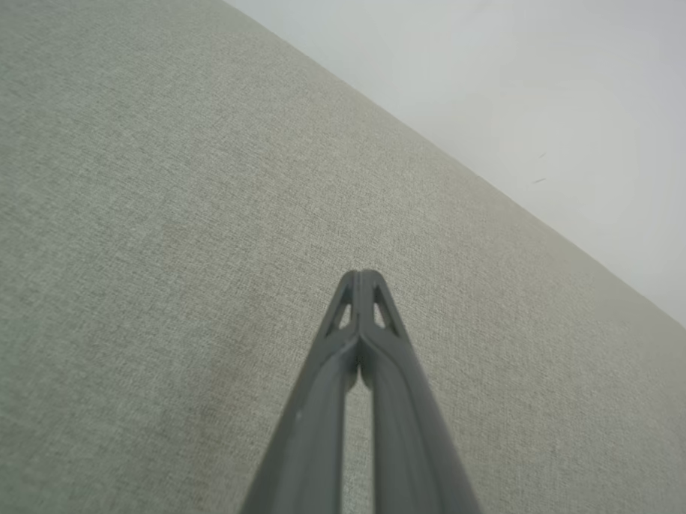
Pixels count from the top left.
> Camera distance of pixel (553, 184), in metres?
Depth: 0.610 m.
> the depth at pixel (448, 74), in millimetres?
Estimated at 526 mm.
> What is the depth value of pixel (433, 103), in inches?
It's roughly 22.0 in from the lens.
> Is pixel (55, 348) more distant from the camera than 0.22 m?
no
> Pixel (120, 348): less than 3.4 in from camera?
no
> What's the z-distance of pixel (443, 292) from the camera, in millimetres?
Its depth is about 245 mm.
